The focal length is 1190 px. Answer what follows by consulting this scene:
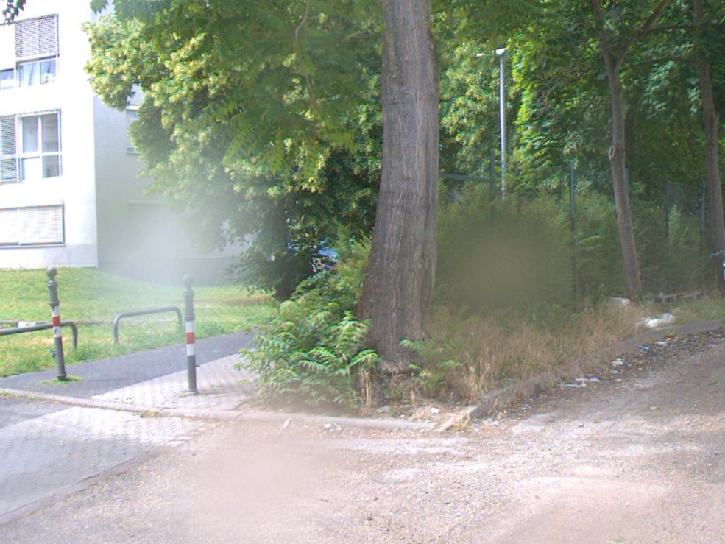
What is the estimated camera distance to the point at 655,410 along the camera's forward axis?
9495 millimetres

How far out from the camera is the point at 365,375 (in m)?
9.49

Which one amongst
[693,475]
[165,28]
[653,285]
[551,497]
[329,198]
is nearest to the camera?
[551,497]

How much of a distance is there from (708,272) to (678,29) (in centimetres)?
613

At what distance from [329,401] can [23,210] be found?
35228mm

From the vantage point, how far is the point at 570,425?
8882 mm

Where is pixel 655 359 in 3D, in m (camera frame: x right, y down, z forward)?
(3.12, 0.90, 12.50)

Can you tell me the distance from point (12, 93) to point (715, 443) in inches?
1511

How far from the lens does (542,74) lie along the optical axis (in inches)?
680

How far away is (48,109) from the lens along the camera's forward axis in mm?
41468

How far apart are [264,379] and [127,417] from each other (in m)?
1.21

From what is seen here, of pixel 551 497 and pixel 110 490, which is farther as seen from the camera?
pixel 110 490

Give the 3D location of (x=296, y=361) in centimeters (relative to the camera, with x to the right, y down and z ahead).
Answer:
(-52, 67, 951)

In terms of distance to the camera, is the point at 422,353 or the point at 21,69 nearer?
the point at 422,353

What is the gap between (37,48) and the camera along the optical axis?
41.8 meters

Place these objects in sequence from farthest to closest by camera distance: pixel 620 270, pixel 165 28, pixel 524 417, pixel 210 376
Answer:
pixel 620 270 → pixel 210 376 → pixel 165 28 → pixel 524 417

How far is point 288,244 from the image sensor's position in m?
27.5

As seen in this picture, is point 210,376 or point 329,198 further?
point 329,198

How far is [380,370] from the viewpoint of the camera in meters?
9.54

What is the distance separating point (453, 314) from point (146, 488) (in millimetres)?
3355

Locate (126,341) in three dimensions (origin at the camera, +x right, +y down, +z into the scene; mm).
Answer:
(-3048, 855, 15890)

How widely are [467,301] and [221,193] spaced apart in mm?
13955

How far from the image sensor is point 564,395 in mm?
10232
